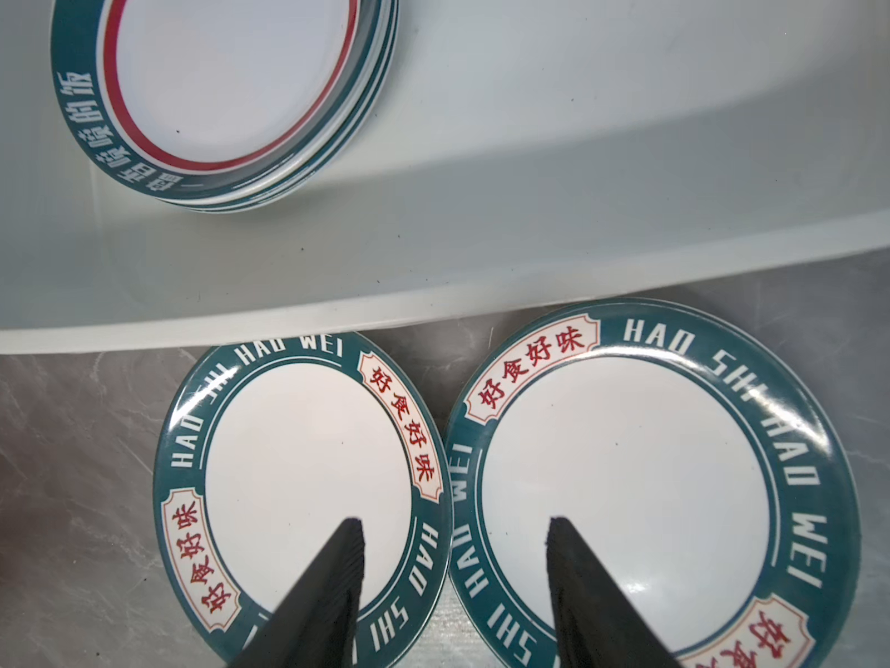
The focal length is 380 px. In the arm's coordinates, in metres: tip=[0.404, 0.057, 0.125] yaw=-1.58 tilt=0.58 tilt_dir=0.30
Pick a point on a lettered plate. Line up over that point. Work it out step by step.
Lettered plate: at (301, 441)
Going straight down, the gripper lands at: (489, 445)
Error right in the image ≈ -0.111 m
Error up in the image ≈ -0.003 m
Image right, in the arm's axes = (cos(yaw), sin(yaw)) = (cos(-1.58), sin(-1.58)) = (-0.009, -1.000)
Image up, in the arm's axes = (-sin(yaw), cos(yaw)) = (1.000, -0.009)
Move = error right * image right + error up * image up = -0.111 * (-0.009, -1.000) + (-0.003) * (1.000, -0.009) = (-0.002, 0.111) m
Goal = tip + move = (0.404, 0.057) + (-0.002, 0.111) = (0.402, 0.168) m
Distance to move = sqrt((-0.002)^2 + 0.111^2) = 0.111 m
Lined up before the move (within 0.02 m)? 0.111 >= 0.02, so no
